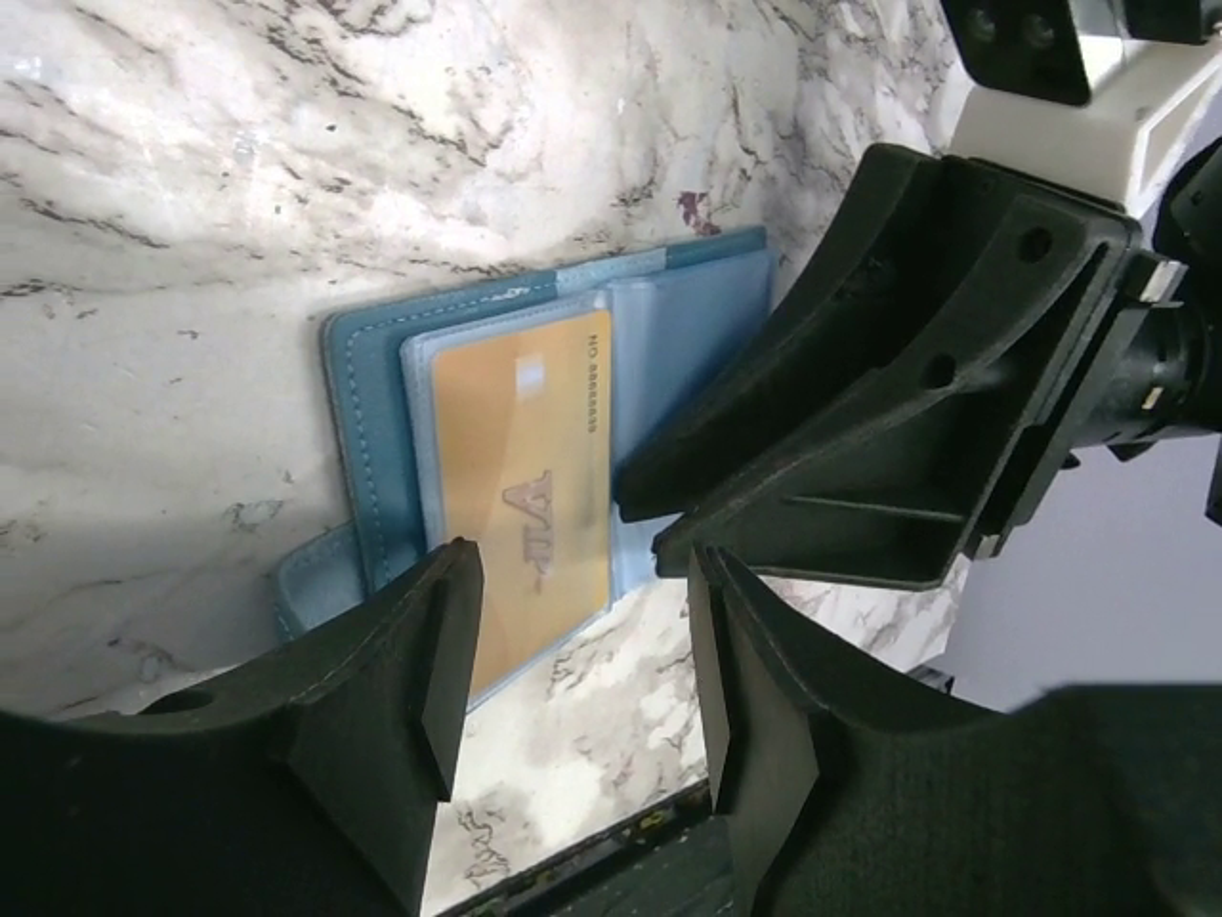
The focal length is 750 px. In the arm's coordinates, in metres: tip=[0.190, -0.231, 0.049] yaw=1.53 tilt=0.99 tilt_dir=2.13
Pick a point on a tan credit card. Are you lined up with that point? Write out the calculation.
Tan credit card: at (520, 400)
Where the gripper would land if lowered straight down: (477, 519)
Error right in the picture ≈ 0.014 m
Error up in the picture ≈ 0.025 m
Picture right, in the arm's axes = (cos(yaw), sin(yaw)) = (cos(1.53), sin(1.53)) = (0.041, 0.999)
Picture up, in the arm's axes = (-sin(yaw), cos(yaw)) = (-0.999, 0.041)
Move = error right * picture right + error up * picture up = 0.014 * (0.041, 0.999) + 0.025 * (-0.999, 0.041) = (-0.024, 0.015) m
Goal = tip + move = (0.190, -0.231) + (-0.024, 0.015) = (0.166, -0.216) m
Length of the move = sqrt((-0.024)^2 + 0.015^2) = 0.028 m
Lined up (within 0.02 m)? 0.028 >= 0.02, so no
